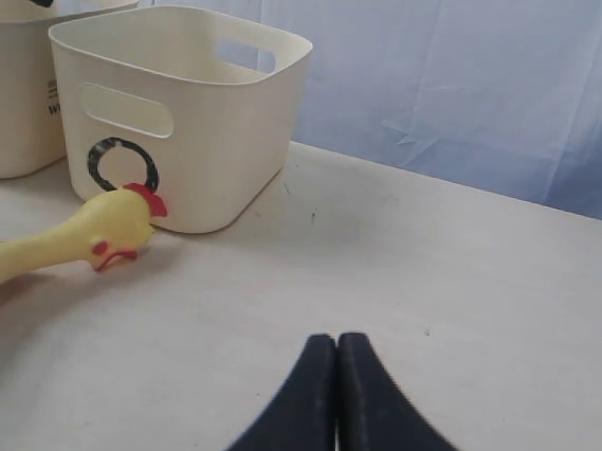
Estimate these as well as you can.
What distance along the pointing axis separates the jaws from the whole rubber chicken at 109,230? Around 25.7 centimetres to go.
Estimate how far the whole rubber chicken at 109,230 sits to the left or right of the gripper tips. That's 16.2 centimetres left.
